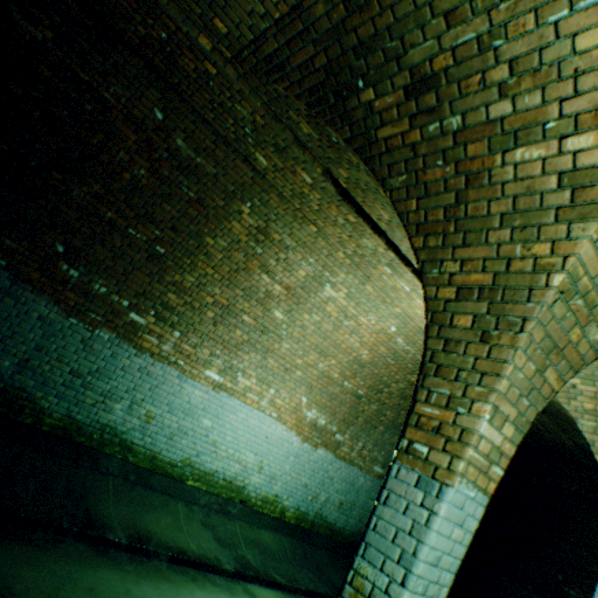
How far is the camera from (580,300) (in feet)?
9.37

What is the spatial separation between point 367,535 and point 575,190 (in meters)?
2.39

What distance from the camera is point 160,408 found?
6583 millimetres

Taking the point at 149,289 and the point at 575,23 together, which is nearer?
the point at 575,23

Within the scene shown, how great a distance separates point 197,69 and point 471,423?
3.84 m

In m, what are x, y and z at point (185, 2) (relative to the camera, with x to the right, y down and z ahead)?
(-0.96, -2.40, 3.82)

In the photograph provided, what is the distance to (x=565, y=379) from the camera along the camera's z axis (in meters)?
3.14

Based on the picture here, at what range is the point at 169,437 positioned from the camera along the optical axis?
6.69 m

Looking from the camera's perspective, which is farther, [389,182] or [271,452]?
[271,452]

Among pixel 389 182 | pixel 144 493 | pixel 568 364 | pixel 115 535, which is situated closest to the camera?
pixel 568 364

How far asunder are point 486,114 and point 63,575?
506 centimetres

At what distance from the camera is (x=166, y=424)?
6.65 meters

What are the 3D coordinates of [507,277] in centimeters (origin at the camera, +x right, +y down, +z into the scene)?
(128, -11, 294)

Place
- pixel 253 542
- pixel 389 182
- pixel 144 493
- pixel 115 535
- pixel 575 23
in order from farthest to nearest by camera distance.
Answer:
pixel 253 542, pixel 144 493, pixel 115 535, pixel 389 182, pixel 575 23

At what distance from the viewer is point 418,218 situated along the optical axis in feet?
11.4

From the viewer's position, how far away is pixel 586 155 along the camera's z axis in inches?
103

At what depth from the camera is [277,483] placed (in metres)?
8.11

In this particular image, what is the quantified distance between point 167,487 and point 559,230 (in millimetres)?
6278

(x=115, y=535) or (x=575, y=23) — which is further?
(x=115, y=535)

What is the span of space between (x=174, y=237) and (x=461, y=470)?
193 inches

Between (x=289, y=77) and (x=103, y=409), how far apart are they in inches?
193

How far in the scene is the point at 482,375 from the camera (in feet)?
9.36

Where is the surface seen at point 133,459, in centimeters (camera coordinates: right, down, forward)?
(-258, 249, 632)
